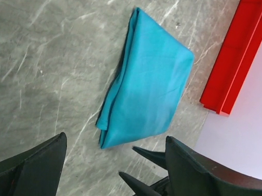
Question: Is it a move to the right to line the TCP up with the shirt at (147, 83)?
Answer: Yes

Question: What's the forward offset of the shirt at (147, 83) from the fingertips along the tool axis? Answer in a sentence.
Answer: Measured along the approach axis, the fingertips are short of the shirt at (147, 83) by 6.9 in.

